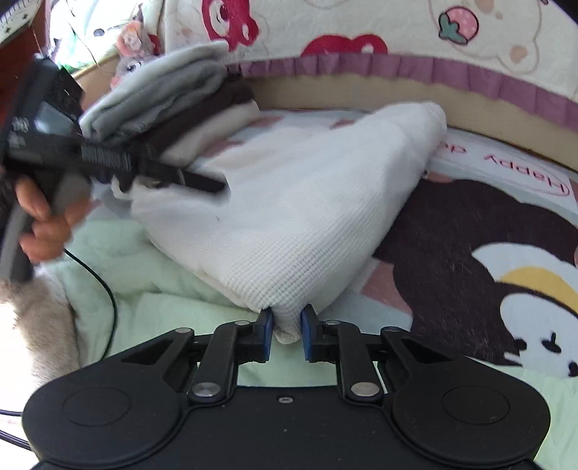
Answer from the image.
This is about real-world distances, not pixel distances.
The segment joining the spot at pixel [300, 448] and the spot at pixel [179, 343] has a length of 54 millimetres.
The 3D distance between the spot at pixel [375, 228] and the spot at pixel [218, 80] comes to 470 millimetres.
The distance separating the spot at pixel [125, 125] and the spot at pixel [112, 221] is roughly 176 millimetres.
The distance from the camera to the spot at pixel [375, 228] comes out to 177 millimetres.
Of the pair the spot at pixel [300, 448] and the spot at pixel [179, 343], the one farther out is the spot at pixel [179, 343].
